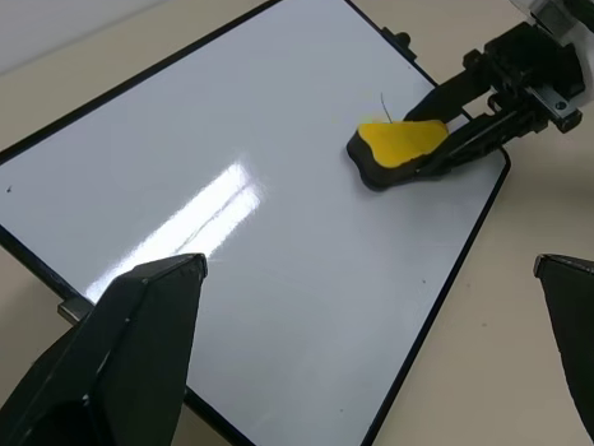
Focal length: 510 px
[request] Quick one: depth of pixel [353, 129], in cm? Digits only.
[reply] 30.7
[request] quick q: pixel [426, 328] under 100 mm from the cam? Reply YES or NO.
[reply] NO
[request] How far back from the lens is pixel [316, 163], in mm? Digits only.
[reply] 281
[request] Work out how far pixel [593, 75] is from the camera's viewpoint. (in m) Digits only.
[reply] 0.258
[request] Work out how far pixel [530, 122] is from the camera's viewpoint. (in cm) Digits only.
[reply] 28.6
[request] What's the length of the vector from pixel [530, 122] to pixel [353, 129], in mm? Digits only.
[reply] 106
